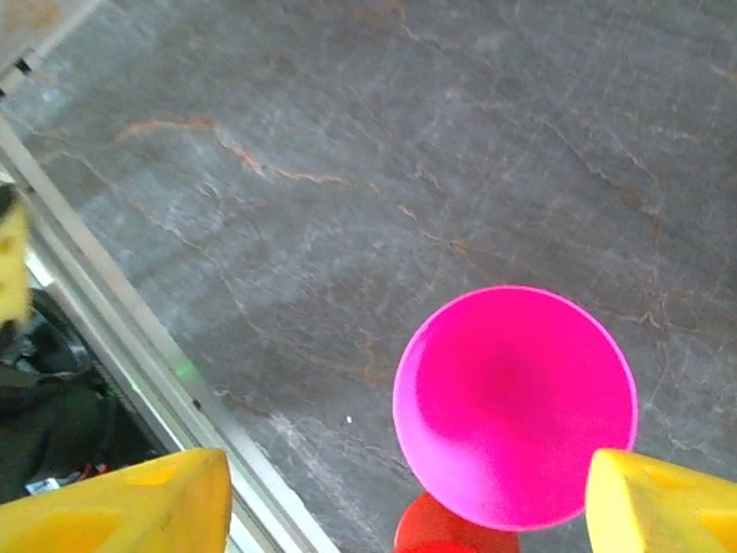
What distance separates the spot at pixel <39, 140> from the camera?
about 45.4 centimeters

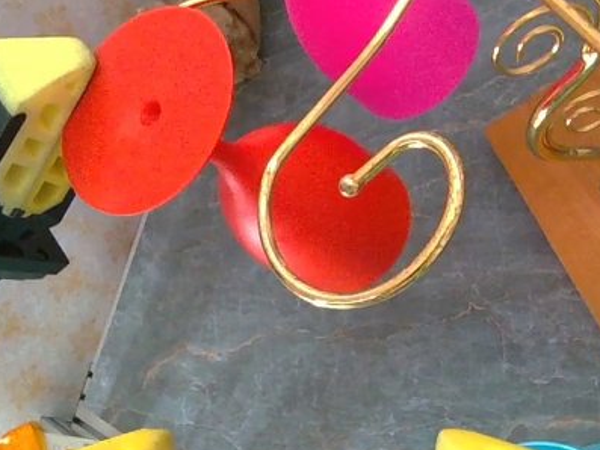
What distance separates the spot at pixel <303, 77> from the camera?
about 65.7 centimeters

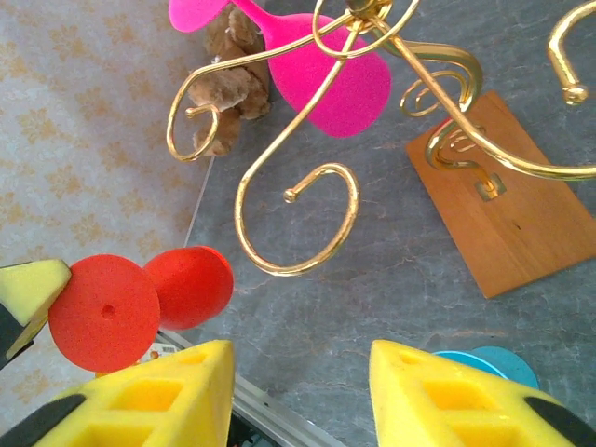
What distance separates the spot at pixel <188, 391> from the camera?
about 6.5 centimeters

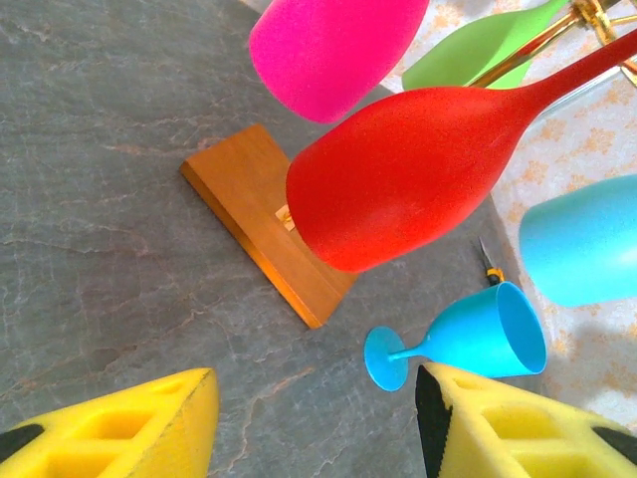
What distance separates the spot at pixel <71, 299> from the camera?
about 28.5 centimeters

